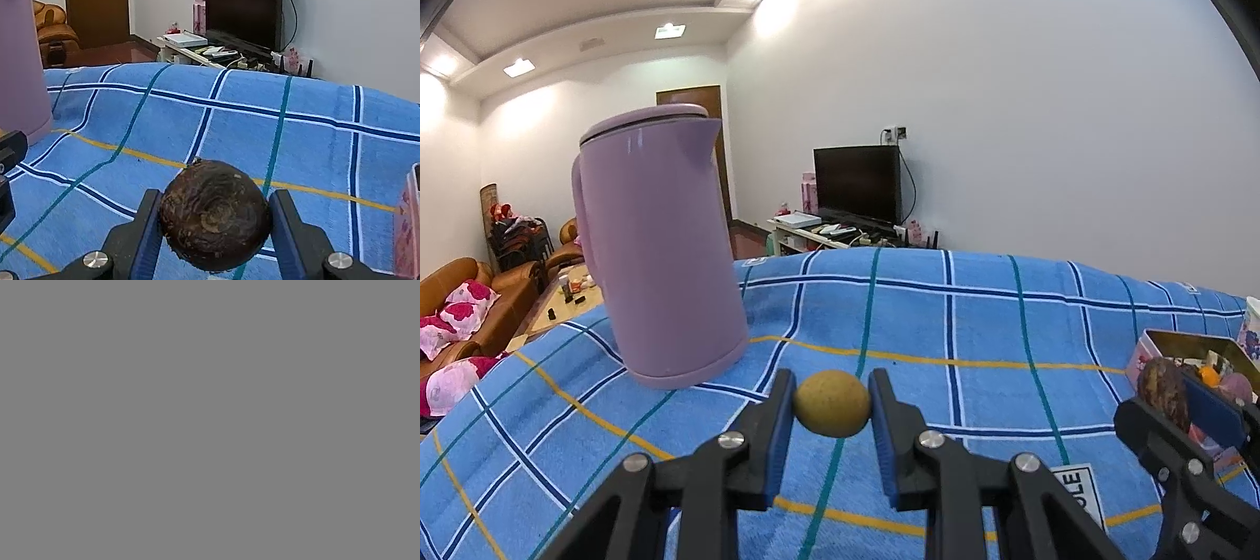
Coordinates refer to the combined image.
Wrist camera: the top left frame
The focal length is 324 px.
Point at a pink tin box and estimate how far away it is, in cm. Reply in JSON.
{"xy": [411, 242], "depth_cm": 16.8}
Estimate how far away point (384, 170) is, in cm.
27.5
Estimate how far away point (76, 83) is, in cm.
42.2
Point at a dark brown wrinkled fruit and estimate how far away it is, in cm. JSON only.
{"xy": [215, 216], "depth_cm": 10.1}
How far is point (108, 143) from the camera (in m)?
0.343
